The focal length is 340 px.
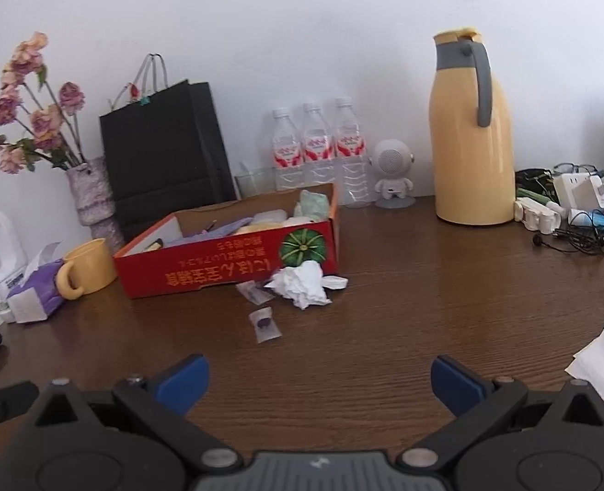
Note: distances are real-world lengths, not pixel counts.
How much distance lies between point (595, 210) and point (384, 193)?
414mm

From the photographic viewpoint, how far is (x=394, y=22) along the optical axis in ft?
1.929

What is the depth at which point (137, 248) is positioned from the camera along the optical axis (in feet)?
1.735

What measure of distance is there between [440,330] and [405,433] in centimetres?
12.0

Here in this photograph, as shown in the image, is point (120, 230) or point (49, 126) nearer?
point (49, 126)

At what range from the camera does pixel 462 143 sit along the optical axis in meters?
0.464

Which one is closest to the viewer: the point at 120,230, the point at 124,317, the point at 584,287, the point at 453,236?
the point at 584,287

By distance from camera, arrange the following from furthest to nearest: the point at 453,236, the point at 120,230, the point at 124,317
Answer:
the point at 120,230 → the point at 453,236 → the point at 124,317

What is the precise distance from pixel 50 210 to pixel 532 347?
1187mm

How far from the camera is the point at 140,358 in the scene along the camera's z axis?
0.334 m

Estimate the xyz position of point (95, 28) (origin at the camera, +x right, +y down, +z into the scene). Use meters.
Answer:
(-0.549, -0.586, 0.646)

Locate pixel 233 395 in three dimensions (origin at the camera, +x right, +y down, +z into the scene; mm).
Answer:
(-58, 123, 260)

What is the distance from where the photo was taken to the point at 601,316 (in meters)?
0.234

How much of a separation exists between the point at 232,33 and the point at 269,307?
612 millimetres

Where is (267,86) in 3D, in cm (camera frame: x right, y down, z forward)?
(-7.8, -34.2, 67.7)

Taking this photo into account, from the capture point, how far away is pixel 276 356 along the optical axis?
30.1 centimetres

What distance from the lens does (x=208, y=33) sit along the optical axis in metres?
0.641

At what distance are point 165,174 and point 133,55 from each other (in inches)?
13.80

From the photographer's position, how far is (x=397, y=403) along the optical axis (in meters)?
0.219

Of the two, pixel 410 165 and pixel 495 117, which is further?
pixel 410 165

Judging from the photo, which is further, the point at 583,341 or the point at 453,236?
the point at 453,236

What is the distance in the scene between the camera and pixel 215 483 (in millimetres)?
46

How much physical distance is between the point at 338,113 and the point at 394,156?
14.2 cm
